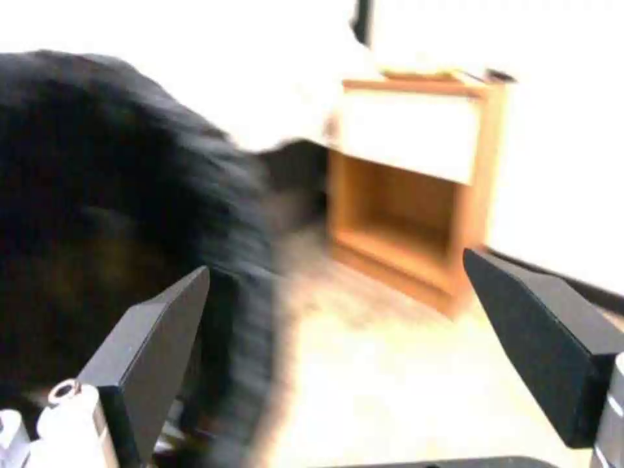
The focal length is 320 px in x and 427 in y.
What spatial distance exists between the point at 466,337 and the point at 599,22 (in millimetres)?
658

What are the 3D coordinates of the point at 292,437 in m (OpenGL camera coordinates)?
(-0.034, -0.270, -0.557)

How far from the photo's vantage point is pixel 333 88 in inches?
36.59

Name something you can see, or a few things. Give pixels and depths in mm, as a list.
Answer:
- trash bin (97,163): 221 mm

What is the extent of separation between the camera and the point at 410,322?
815 millimetres

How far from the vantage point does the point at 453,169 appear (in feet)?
2.445

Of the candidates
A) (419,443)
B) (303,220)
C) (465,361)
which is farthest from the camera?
(303,220)

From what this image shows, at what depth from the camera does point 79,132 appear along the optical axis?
0.693 feet

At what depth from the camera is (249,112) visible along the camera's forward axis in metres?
0.723

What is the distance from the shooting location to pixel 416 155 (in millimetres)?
797

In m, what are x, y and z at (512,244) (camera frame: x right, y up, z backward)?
(0.625, -0.033, -0.988)

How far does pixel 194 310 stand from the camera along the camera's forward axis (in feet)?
0.361

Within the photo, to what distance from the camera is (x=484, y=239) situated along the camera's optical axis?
3.094ft

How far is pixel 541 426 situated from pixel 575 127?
603mm

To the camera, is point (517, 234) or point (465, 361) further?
point (517, 234)

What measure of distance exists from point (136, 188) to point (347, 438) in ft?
1.576

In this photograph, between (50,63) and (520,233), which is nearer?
(50,63)

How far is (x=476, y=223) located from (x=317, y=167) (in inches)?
18.55
